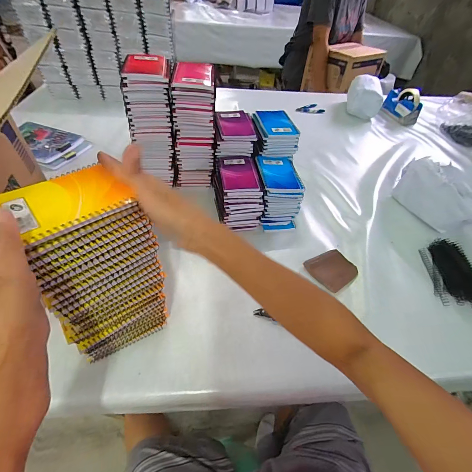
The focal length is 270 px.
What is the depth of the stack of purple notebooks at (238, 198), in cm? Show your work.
Edge pixels: (232, 157), (244, 230)
Real size: about 18.6 cm
Size in the image = sqrt((244 - 232)^2 + (230 - 157)^2) = 74 px
Distance from the camera = focal length * real size / size in the image = 270 * 18.6 / 74 = 67.9 cm
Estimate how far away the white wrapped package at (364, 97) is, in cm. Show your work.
Edge pixels: (365, 74), (365, 120)
Real size: about 20.4 cm
Size in the image = 120 - 74 = 46 px
Distance from the camera = focal length * real size / size in the image = 270 * 20.4 / 46 = 119.7 cm
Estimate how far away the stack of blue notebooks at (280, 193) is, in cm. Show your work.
Edge pixels: (278, 158), (284, 229)
Real size: about 18.4 cm
Size in the image = sqrt((284 - 278)^2 + (229 - 158)^2) = 71 px
Distance from the camera = focal length * real size / size in the image = 270 * 18.4 / 71 = 70.0 cm
